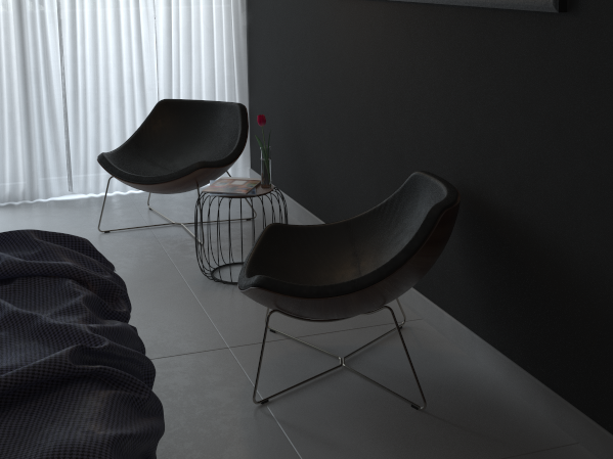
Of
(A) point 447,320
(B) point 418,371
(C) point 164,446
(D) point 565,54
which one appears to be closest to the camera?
(D) point 565,54

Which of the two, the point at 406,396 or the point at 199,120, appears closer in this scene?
the point at 406,396

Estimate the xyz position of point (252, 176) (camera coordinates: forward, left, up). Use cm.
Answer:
(623, 37, 37)

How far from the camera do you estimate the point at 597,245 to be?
274 centimetres

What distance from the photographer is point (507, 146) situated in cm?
313

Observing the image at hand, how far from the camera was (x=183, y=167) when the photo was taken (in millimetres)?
5333

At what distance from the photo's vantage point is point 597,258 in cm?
274

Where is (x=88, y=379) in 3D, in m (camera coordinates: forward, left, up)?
(2.19, 0.52, -0.36)

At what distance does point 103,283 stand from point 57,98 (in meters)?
3.31

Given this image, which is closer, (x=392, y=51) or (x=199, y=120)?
(x=392, y=51)

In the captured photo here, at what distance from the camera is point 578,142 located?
9.03 feet

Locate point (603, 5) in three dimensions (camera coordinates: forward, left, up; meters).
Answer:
(2.56, -0.85, 0.64)

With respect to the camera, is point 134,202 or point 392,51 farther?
point 134,202

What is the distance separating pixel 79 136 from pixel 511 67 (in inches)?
139

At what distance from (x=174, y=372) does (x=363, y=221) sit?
95cm

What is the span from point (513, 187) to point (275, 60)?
2.68 metres

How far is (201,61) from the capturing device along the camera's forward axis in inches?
235

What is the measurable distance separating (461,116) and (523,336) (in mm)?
840

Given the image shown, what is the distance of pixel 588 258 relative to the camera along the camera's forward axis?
2783 millimetres

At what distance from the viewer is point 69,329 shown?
235 centimetres

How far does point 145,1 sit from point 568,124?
12.0ft

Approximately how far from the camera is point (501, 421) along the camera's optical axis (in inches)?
121

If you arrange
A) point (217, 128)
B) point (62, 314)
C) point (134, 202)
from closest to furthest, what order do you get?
point (62, 314), point (217, 128), point (134, 202)
